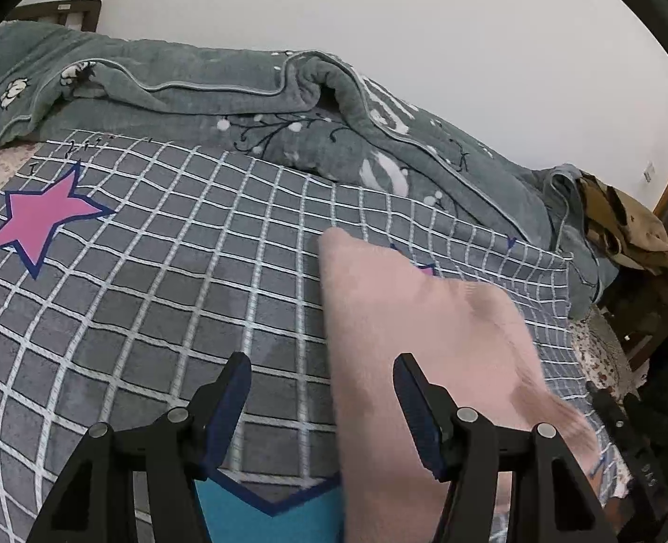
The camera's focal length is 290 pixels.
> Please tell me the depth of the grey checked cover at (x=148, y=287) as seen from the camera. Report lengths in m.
Depth: 0.201 m.
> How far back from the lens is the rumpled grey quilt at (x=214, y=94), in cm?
Approximately 35.7 cm.
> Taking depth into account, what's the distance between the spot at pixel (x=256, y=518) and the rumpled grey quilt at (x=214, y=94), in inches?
Just about 19.7 in.
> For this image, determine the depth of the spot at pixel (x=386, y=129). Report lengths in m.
The spot at pixel (x=386, y=129) sits about 0.450 m away.
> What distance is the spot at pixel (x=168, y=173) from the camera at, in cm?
Estimated at 30.6 cm.
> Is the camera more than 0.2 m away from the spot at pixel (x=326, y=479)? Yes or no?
No
